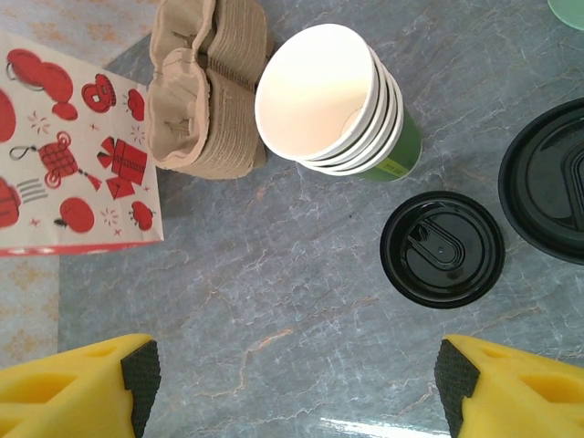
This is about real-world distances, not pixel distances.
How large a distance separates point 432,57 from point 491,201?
0.495ft

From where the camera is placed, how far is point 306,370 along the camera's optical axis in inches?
15.30

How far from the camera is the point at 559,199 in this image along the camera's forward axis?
7.07 inches

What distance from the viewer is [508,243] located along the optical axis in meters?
0.293

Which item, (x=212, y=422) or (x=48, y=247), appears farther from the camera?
(x=212, y=422)

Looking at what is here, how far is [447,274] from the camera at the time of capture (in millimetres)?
282

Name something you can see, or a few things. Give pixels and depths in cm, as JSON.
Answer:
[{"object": "loose black lid", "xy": [443, 248], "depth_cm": 28.4}]

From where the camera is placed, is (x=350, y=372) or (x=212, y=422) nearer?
(x=350, y=372)

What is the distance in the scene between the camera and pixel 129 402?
0.259 feet

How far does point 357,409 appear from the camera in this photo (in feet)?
1.155

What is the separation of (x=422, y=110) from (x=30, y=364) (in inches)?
13.86

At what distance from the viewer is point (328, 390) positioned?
0.371 meters

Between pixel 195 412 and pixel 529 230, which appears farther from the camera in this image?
pixel 195 412

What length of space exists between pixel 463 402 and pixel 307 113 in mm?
217

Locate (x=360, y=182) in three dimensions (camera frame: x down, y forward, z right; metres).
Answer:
(-0.035, 0.374, 0.068)

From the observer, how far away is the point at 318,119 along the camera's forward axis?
26.0cm

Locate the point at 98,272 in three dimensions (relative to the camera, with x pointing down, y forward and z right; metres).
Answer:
(0.102, 0.643, -0.359)

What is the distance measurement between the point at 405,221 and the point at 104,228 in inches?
12.77
